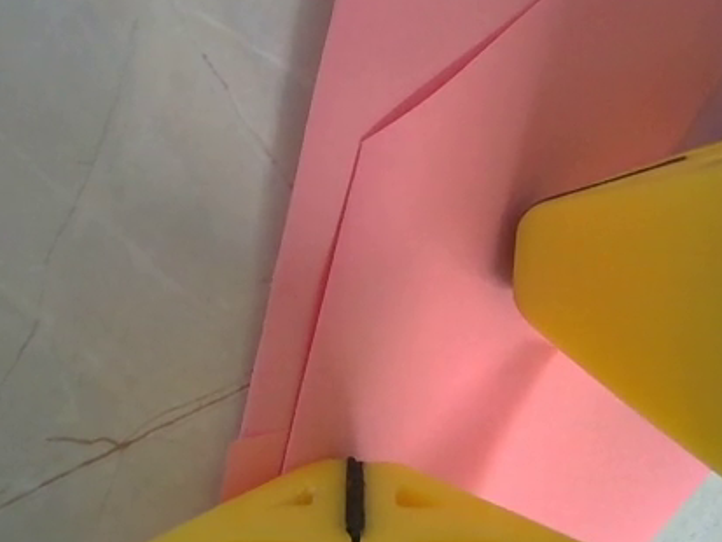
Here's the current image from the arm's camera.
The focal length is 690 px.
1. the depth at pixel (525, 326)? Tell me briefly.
Around 10.2 centimeters.
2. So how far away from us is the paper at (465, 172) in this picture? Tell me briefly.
Depth: 8.9 centimeters.
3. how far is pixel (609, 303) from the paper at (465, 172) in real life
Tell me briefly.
About 2.4 centimeters, straight-line.
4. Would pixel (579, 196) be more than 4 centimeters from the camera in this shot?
yes
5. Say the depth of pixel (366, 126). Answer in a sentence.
That's 8.1 centimeters.
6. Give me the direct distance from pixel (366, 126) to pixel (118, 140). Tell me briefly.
Looks like 2.8 centimeters.
